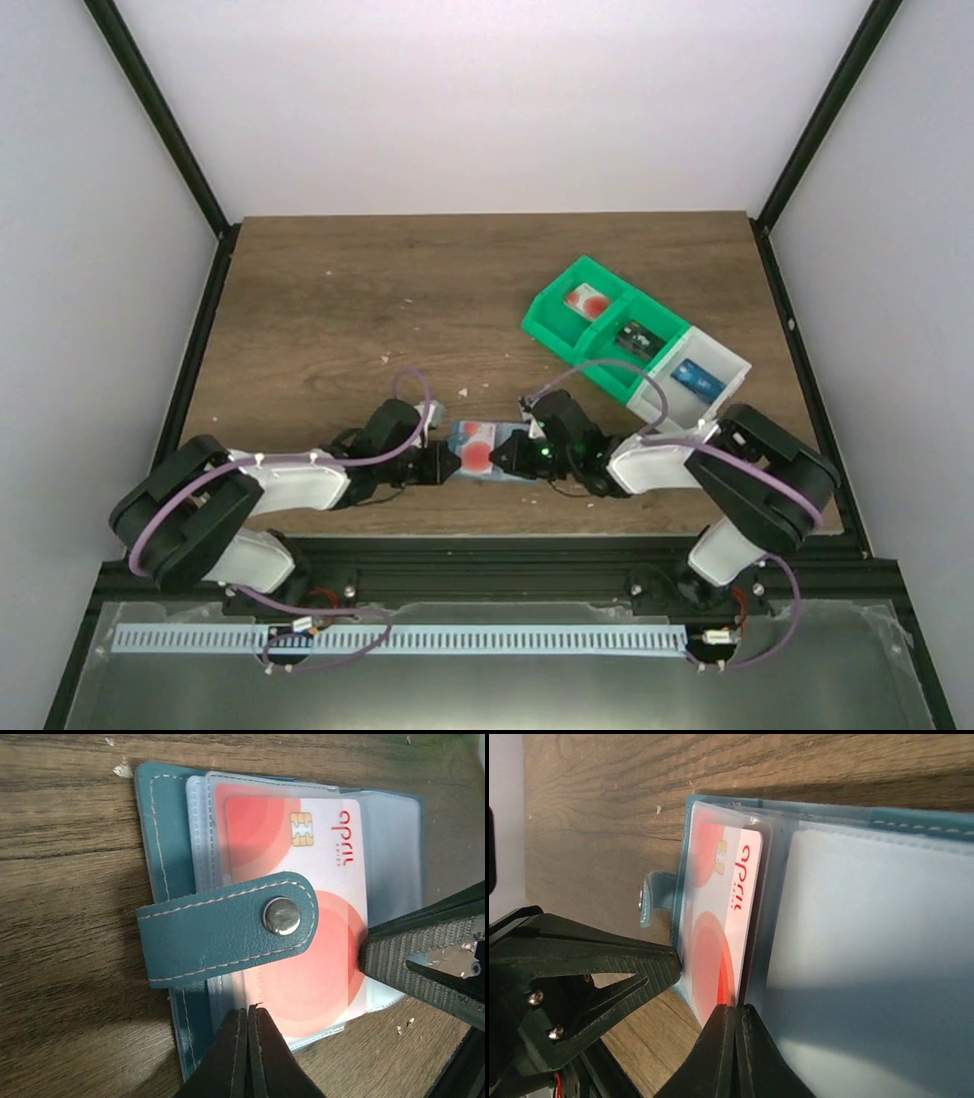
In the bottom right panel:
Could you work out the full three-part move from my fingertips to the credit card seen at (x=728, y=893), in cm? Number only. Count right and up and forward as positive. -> [-0.2, 3.7, 1.8]
